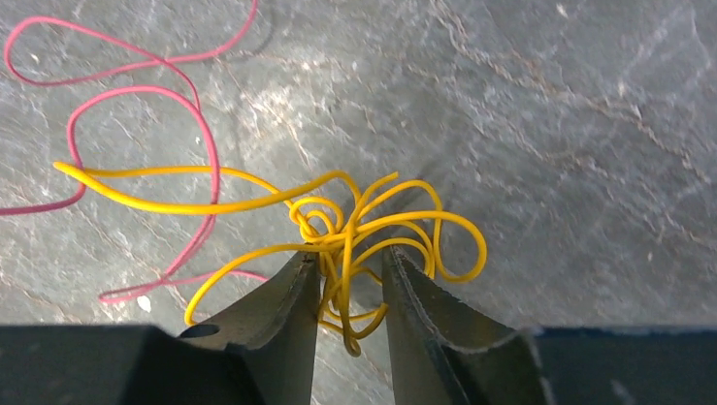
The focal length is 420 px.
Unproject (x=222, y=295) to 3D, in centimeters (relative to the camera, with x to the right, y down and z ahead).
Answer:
(-5.6, 3.9, 17.4)

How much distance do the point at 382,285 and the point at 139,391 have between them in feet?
0.397

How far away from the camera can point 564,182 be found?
0.137 m

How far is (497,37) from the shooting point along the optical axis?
0.133 metres

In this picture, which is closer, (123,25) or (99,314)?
(123,25)

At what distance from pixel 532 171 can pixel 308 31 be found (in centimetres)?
9.0

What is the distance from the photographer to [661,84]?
0.126 metres

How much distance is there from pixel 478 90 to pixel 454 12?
0.026 m

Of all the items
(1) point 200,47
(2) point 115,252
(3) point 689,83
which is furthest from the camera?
(2) point 115,252

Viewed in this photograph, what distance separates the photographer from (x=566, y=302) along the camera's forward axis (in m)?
0.144

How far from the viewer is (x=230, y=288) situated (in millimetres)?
172

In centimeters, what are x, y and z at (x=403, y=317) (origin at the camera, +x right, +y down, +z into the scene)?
(0.9, 2.4, 8.6)

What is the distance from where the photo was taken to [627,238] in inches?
5.36

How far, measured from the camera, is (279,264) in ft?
0.541

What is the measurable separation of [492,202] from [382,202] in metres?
0.038

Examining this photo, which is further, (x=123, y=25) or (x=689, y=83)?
(x=123, y=25)

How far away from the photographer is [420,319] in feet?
0.263

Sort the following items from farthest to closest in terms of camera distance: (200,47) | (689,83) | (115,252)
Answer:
(115,252) → (200,47) → (689,83)

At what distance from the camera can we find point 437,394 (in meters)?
0.054

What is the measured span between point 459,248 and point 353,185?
4.4 centimetres

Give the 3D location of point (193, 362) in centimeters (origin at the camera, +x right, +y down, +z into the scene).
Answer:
(-1.6, 1.6, 4.1)

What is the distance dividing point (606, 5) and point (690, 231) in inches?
2.95

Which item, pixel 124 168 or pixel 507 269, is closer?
pixel 507 269
